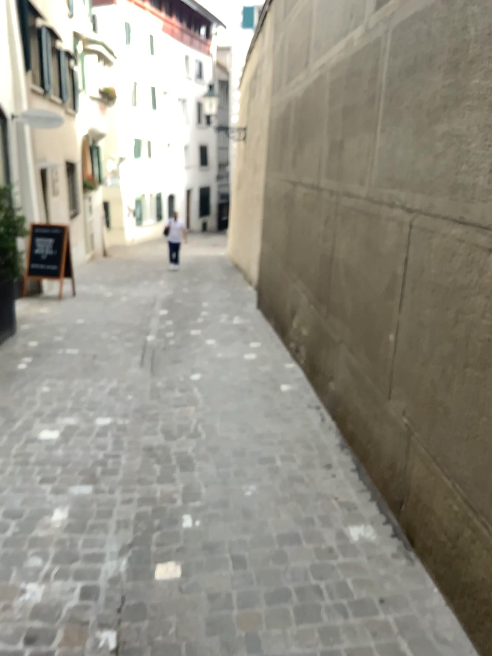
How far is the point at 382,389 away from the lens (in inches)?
108

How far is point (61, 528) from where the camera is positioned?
2482mm

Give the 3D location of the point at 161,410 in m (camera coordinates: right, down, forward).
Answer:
(-0.59, 0.63, 3.94)

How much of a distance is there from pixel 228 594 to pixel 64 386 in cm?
266

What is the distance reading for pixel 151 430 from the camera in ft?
11.7

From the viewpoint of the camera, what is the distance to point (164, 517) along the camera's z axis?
2.58 m

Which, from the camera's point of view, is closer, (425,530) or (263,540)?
(425,530)

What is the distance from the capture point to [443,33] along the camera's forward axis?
2135mm

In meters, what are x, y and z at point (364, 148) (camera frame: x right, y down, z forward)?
(0.67, -0.96, 3.10)

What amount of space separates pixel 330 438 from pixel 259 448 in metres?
0.47

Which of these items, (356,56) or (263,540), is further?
(356,56)

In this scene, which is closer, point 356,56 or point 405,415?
point 405,415

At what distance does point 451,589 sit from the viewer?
6.43 feet

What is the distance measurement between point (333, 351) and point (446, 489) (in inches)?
68.9

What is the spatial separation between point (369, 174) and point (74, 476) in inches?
89.0

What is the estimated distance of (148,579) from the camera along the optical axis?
2.16 m

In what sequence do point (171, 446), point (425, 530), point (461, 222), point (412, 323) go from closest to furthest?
1. point (461, 222)
2. point (425, 530)
3. point (412, 323)
4. point (171, 446)

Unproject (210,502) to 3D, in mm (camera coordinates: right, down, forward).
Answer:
(-170, 887, 2709)

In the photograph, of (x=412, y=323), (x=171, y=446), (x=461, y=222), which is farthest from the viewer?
(x=171, y=446)

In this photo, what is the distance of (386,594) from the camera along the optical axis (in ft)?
6.77

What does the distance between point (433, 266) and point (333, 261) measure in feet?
5.43

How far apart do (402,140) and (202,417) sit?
2.20 meters

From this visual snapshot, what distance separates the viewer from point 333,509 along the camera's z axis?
2629 millimetres
